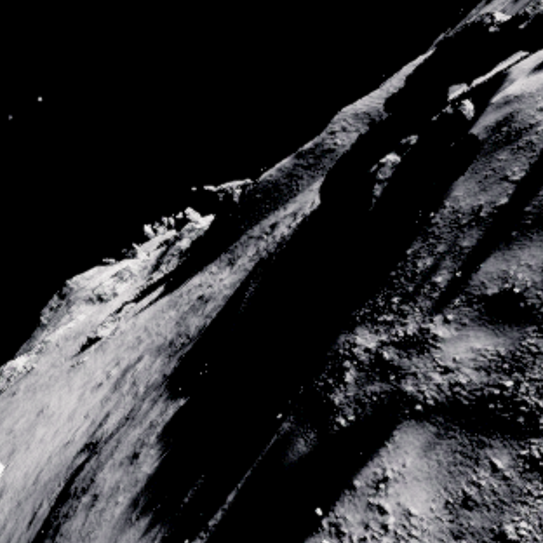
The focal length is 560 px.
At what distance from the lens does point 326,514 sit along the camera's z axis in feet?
12.8

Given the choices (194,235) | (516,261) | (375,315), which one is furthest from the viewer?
(194,235)

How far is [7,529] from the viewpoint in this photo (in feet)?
64.5

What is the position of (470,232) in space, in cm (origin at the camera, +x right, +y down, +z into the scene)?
(209, -38, 574)

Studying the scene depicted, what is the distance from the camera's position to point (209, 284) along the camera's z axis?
1350 inches

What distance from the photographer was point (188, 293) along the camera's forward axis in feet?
122

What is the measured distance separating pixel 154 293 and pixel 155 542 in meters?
41.0

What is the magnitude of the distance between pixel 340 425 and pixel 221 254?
34733 mm

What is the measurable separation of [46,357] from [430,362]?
161 feet

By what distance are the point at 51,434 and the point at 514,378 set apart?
27.5 meters

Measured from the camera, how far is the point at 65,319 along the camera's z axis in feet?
186

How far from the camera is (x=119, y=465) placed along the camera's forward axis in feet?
34.1

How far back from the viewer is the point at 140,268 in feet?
193

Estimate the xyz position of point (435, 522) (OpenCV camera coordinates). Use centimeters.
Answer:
(103, 158, 324)

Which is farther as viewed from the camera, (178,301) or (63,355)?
(63,355)

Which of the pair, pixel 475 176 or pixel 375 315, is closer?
pixel 375 315

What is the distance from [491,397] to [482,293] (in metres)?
1.31

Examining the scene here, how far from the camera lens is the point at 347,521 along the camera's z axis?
3.72m

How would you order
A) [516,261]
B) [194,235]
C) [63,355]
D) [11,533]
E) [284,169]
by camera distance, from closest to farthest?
[516,261], [11,533], [284,169], [63,355], [194,235]

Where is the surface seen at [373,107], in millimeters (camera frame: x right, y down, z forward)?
(6645, -10240, 36662)

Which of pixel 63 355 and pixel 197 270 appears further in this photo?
pixel 63 355

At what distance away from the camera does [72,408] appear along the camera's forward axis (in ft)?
95.5

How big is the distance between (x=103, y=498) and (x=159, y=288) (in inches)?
1500
